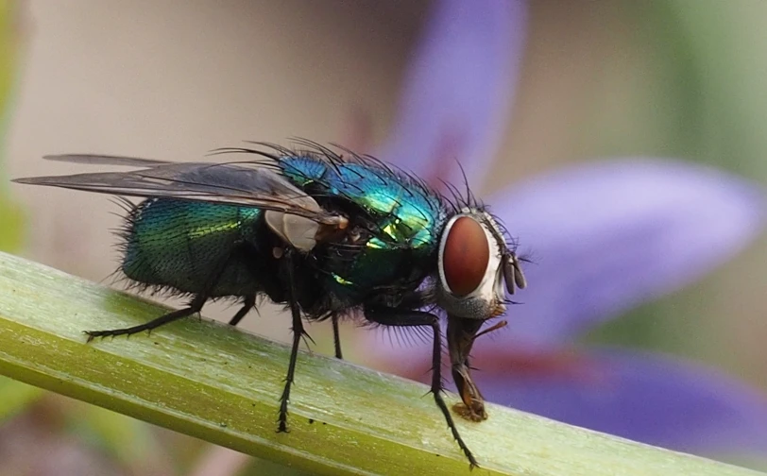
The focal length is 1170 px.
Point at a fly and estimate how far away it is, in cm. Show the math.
Location: (314, 246)
Edge pixels: (19, 178), (525, 284)
Size in the image = √((525 − 19)² + (284 − 178)²) = 517 px
True size ≈ 1.2 cm
Depth = focal length × true size ÷ size in the image = 1170 × 1.2 ÷ 517 = 2.7 cm
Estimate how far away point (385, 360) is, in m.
0.03
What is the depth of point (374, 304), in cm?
2.7
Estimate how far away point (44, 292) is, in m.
0.02
